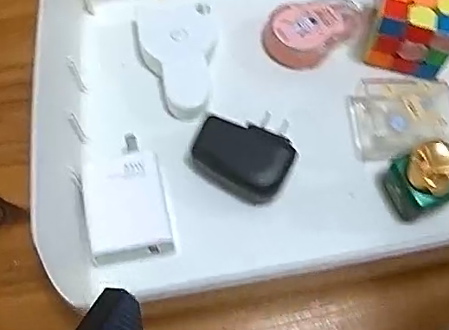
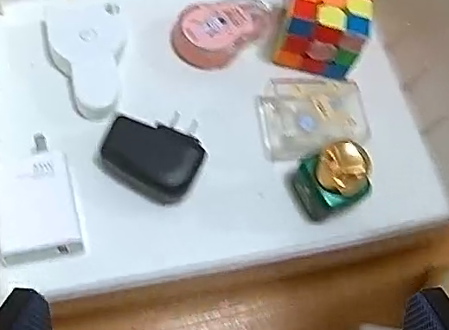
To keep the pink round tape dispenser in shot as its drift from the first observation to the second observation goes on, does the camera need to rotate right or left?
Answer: left
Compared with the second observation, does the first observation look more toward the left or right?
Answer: left
